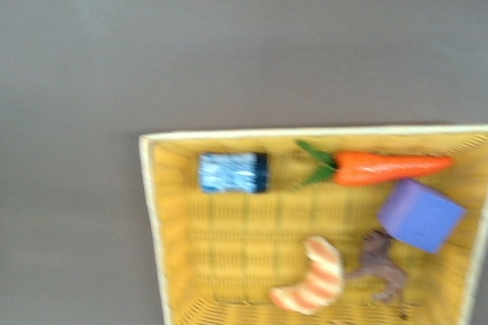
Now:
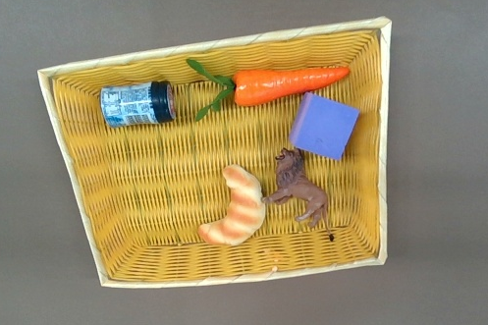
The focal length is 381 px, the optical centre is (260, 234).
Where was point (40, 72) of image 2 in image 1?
[143, 137]
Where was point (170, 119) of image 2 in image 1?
[264, 190]
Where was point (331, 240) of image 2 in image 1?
[404, 318]
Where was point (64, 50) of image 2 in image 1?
[160, 106]
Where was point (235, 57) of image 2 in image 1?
[345, 141]
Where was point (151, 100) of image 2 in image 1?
[251, 174]
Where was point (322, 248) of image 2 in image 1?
out of view
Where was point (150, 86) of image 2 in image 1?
[254, 161]
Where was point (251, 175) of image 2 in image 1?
[334, 248]
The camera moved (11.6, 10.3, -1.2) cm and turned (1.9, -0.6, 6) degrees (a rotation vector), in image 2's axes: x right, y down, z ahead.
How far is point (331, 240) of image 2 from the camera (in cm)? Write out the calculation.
Match in image 1: (404, 318)
Lens distortion: small
Corrected for the turn = (404, 318) rotated by (-1.9, 0.6, -6) degrees = (418, 316)
Parallax in x = 418 - 331 = 87 px
Pixels from centre = 418 - 260 = 158 px
Depth = (focal length * move right - pixels from centre * move ahead) / parallax = (381 * 11.6 - 158 * (-1.2)) / 87 = (4419.6 - (-189.6)) / 87 = 4609.2 / 87 = 53.0 cm
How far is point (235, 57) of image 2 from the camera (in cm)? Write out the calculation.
Match in image 1: (345, 141)
Lens distortion: small
Corrected for the turn = (345, 141) rotated by (-1.9, 0.6, -6) degrees = (339, 146)
Parallax in x = 339 - 235 = 104 px
Pixels from centre = 339 - 260 = 79 px
Depth = (focal length * move right - pixels from centre * move ahead) / parallax = (381 * 11.6 - 79 * (-1.2)) / 104 = (4419.6 - (-94.8)) / 104 = 4514.4 / 104 = 43.4 cm
